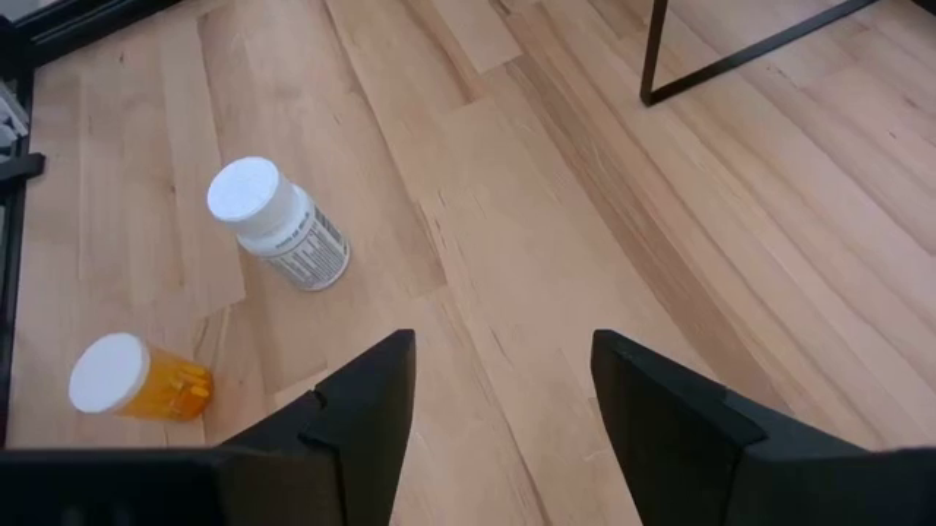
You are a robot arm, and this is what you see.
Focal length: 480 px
In a pixel editor, which arrow, right or left, would you hold to drag a marker placed on the white bottle at (258, 203) over to the white cap at (111, 367)?
Answer:
Left
With x increasing toward the image's left edge, which of the white cap at (111, 367) or the white bottle at (258, 203) has the larger x?
Answer:
The white cap
